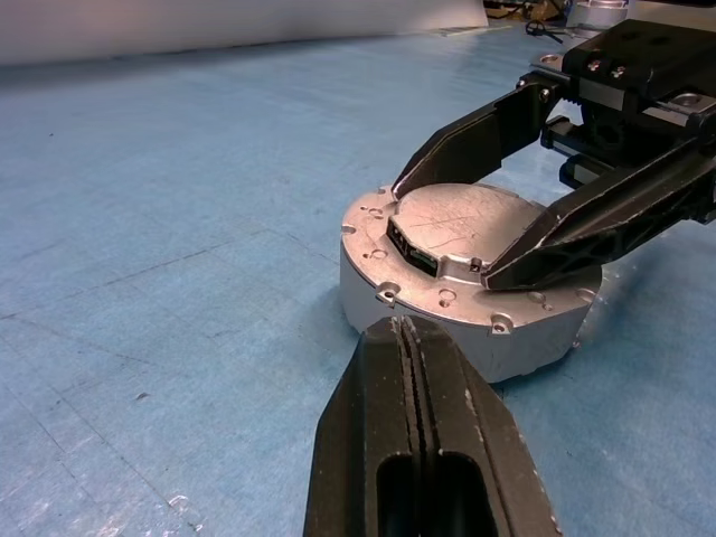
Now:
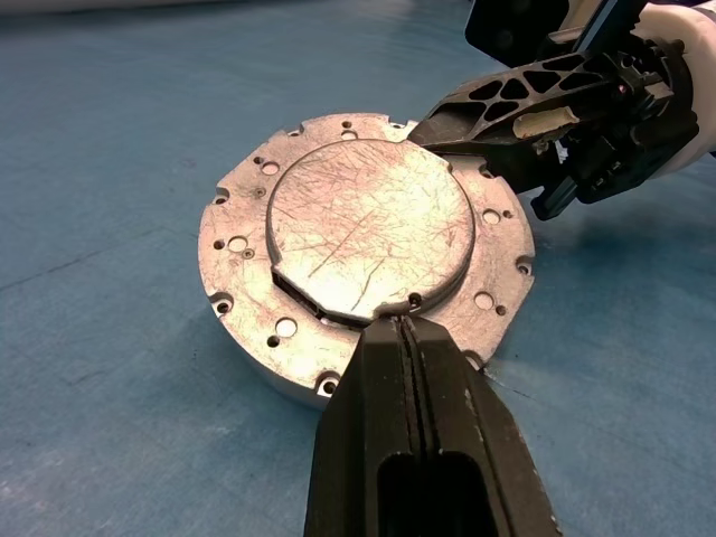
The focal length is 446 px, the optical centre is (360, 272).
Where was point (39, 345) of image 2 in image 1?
[184, 309]
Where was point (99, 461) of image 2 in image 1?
[235, 392]
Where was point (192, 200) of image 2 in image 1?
[290, 209]
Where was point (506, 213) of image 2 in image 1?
moved
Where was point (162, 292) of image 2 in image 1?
[271, 278]
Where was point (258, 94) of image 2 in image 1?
[339, 123]
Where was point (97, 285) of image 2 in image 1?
[221, 270]
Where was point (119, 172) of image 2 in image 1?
[229, 184]
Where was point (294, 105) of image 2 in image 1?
[370, 133]
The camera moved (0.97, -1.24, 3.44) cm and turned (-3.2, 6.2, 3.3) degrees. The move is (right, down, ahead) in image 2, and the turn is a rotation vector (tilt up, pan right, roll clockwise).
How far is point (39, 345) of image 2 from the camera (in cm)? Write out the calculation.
Match in image 1: (184, 309)
Lens distortion: small
With the camera's turn undone = (184, 309) rotated by (3.2, -6.2, -3.3) degrees = (128, 297)
Shift in x = 128 - 39 = 89 px
Pixels from centre = 128 - 360 = -232 px
Depth = (focal length * move right - pixels from centre * move ahead) / shift = (446 * 0.97 - (-232) * 3.44) / 89 = (432.62 - (-798.08)) / 89 = 1230.7 / 89 = 13.8 cm
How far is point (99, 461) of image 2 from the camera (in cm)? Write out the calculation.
Match in image 1: (235, 392)
Lens distortion: small
With the camera's turn undone = (235, 392) rotated by (3.2, -6.2, -3.3) degrees = (190, 378)
Shift in x = 190 - 99 = 91 px
Pixels from centre = 190 - 360 = -170 px
Depth = (focal length * move right - pixels from centre * move ahead) / shift = (446 * 0.97 - (-170) * 3.44) / 91 = (432.62 - (-584.8)) / 91 = 1017.42 / 91 = 11.2 cm
